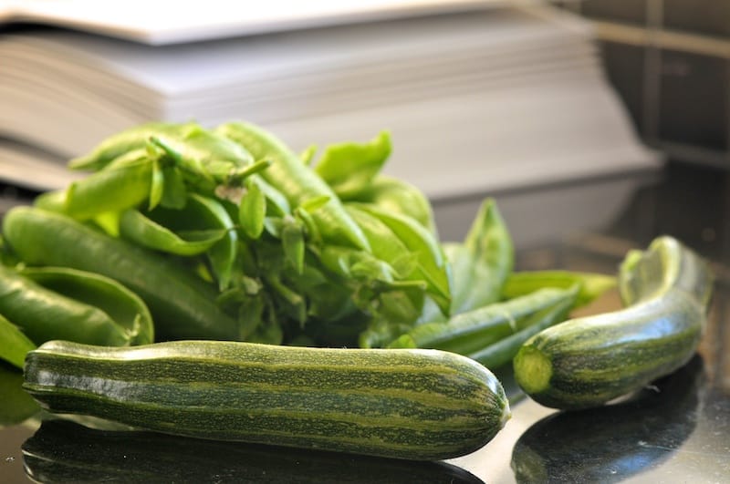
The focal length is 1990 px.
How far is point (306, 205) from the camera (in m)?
0.71
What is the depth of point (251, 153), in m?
0.75
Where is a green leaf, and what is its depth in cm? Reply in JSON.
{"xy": [353, 164], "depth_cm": 77.9}
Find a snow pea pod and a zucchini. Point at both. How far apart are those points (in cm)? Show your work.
Snow pea pod: pixel (297, 182), depth ≈ 73.3 cm
Zucchini: pixel (279, 395), depth ≈ 63.6 cm
Gap in the image plane ≈ 7.1 cm
Depth gap = 73.3 - 63.6 = 9.7 cm
Total distance = √(gap in the image plane² + depth gap²) = √(7.1² + 9.7²) = 12.0 cm
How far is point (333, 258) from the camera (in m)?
0.70
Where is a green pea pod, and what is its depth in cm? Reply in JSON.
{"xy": [479, 324], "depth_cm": 72.3}
